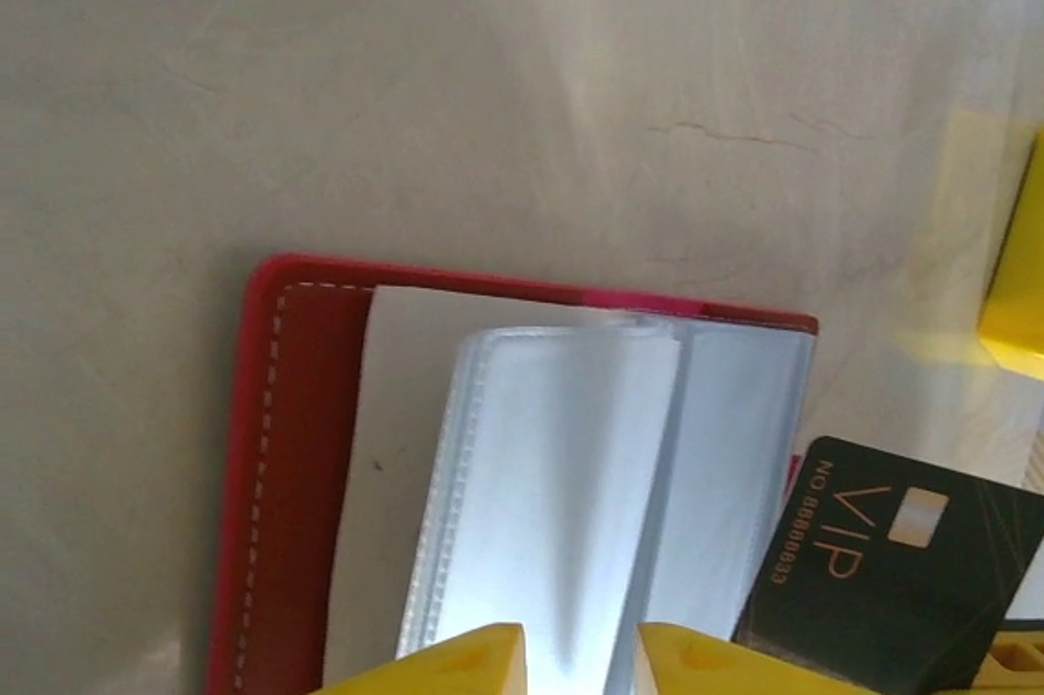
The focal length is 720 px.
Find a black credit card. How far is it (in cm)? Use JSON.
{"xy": [898, 557], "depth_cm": 13.3}
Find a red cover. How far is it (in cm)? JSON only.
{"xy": [305, 305], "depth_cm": 8.6}
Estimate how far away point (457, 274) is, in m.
0.11
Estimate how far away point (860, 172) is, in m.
0.21
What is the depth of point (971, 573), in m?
0.13
